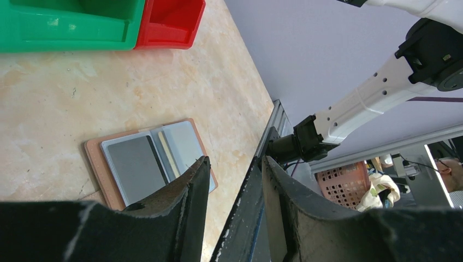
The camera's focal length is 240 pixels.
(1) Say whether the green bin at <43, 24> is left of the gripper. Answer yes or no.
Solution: Yes.
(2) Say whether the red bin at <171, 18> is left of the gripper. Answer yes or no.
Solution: Yes.
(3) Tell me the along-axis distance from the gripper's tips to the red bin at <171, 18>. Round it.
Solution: 25 cm.
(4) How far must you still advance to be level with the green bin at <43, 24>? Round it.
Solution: 8 cm.
